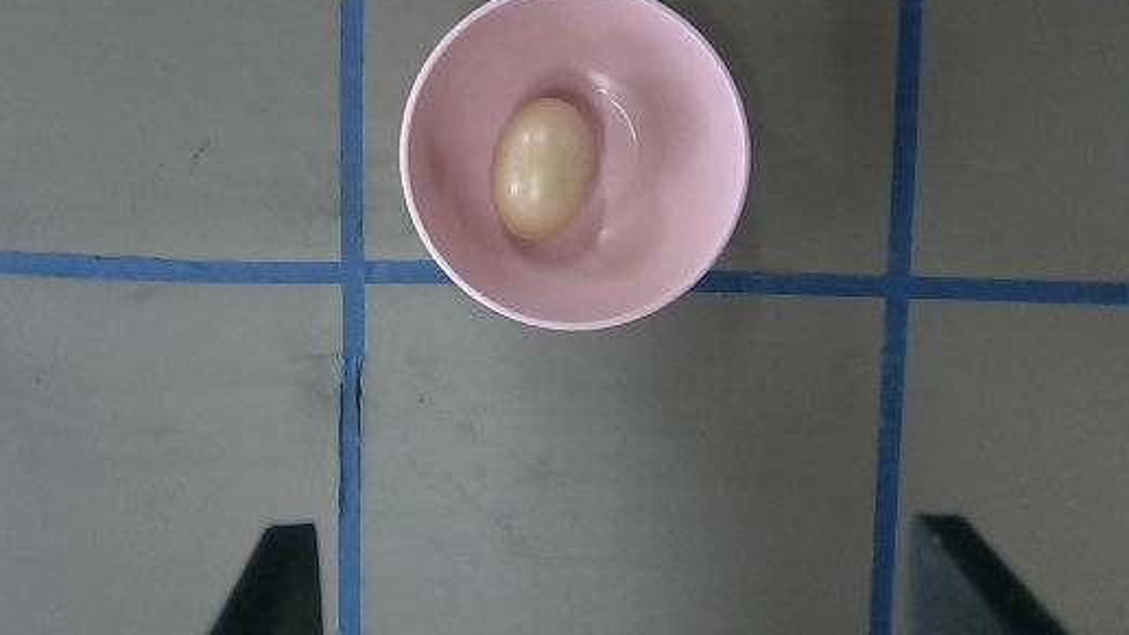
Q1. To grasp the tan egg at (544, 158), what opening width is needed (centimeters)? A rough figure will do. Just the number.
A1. 4

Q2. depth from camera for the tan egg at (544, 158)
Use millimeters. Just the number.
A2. 410

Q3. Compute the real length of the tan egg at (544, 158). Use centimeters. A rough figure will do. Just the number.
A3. 6

